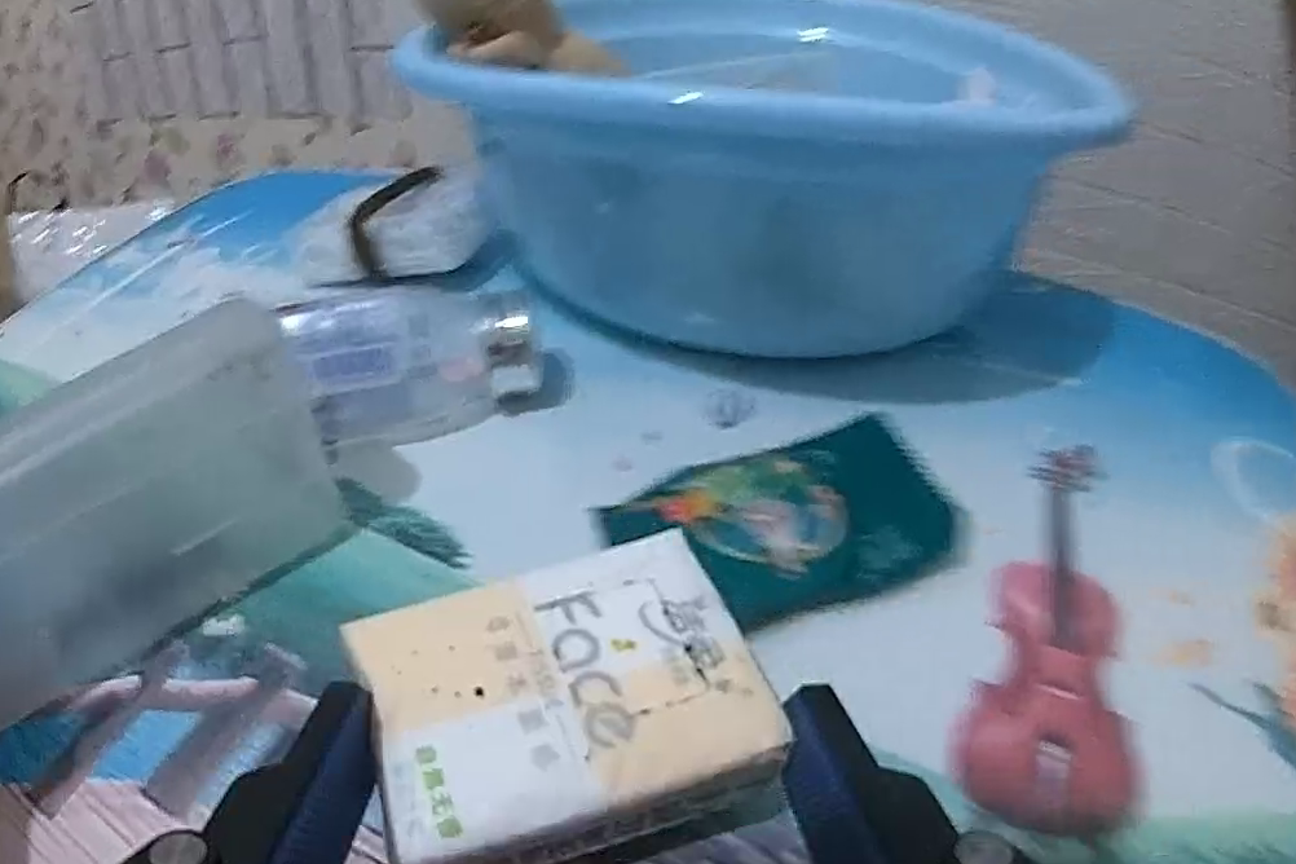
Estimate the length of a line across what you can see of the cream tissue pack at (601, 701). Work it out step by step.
True size: about 5.9 cm
Opposite edges: (380, 766), (753, 658)
Apparent size = sqrt((753 - 380)^2 + (766 - 658)^2) = 388 px
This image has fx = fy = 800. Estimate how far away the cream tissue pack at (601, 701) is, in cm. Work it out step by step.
Depth = focal length * true size / apparent size = 800 * 5.9 / 388 = 12.2 cm
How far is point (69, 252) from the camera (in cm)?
107.7
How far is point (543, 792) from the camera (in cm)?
10.5
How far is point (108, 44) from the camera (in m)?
0.932
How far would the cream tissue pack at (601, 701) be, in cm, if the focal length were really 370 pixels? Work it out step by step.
Depth = focal length * true size / apparent size = 370 * 5.9 / 388 = 5.6 cm
